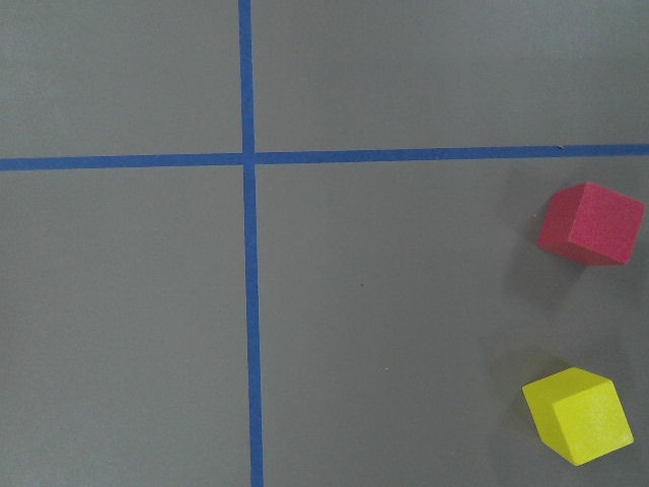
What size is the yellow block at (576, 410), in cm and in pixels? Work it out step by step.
Real size ≈ 6.9 cm
Edge pixels: (561, 371), (595, 458)
Apparent size = √((595 − 561)² + (458 − 371)²) = 93 px
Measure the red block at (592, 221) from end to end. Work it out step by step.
Real size ≈ 6.3 cm
Edge pixels: (579, 261), (604, 187)
Apparent size = √((604 − 579)² + (261 − 187)²) = 78 px
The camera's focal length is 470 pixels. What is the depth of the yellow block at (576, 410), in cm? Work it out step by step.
Distance = focal length × real size / apparent size = 470 × 6.9 / 93 = 34.9 cm
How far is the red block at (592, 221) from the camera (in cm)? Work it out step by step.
Distance = focal length × real size / apparent size = 470 × 6.3 / 78 = 38.0 cm
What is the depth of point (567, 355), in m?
0.398
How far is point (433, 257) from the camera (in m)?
0.397
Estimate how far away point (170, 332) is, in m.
0.386
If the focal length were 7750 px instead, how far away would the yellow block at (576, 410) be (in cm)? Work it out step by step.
Distance = focal length × real size / apparent size = 7750 × 6.9 / 93 = 575.0 cm
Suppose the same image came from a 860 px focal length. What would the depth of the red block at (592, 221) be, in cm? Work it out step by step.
Distance = focal length × real size / apparent size = 860 × 6.3 / 78 = 69.5 cm
